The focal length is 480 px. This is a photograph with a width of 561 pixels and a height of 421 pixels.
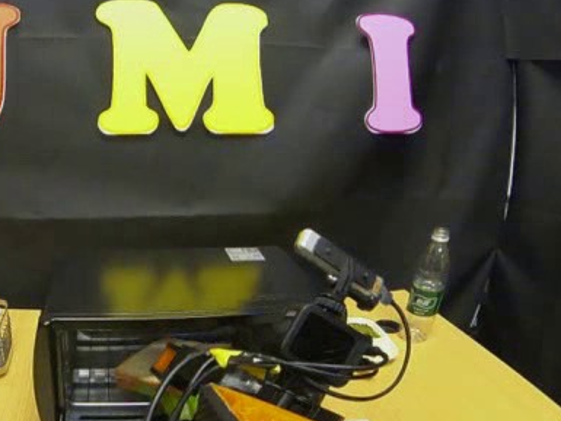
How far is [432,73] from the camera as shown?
0.980m

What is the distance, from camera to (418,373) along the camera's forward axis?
0.657 m

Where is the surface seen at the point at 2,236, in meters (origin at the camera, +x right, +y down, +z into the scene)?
(-0.461, 0.054, 0.677)

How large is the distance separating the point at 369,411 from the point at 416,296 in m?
0.235

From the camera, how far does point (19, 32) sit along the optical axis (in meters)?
0.648

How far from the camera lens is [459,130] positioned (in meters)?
1.035

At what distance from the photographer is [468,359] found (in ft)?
2.312

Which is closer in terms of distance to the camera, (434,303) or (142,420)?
(142,420)

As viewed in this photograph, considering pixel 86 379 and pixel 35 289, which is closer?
pixel 86 379

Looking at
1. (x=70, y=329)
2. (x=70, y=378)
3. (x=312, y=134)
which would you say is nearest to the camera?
(x=70, y=329)

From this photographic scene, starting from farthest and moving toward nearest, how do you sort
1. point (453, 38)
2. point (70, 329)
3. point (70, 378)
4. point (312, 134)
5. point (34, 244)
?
point (453, 38), point (312, 134), point (34, 244), point (70, 378), point (70, 329)

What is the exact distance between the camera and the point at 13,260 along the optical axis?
2.281 ft

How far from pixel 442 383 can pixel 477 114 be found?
707mm

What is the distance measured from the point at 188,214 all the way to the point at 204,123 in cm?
18.7

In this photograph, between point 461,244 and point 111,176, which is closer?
point 111,176

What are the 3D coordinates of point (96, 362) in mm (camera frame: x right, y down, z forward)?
(-216, 220, 521)

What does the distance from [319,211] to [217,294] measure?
0.477 metres

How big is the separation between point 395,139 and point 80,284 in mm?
734

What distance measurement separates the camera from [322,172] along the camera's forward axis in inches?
35.59

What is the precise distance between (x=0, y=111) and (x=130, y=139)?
0.760 feet

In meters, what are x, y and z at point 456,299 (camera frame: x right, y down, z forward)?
(0.478, 0.249, 1.136)

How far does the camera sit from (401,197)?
1000 millimetres

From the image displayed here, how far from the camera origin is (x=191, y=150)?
79.9 cm
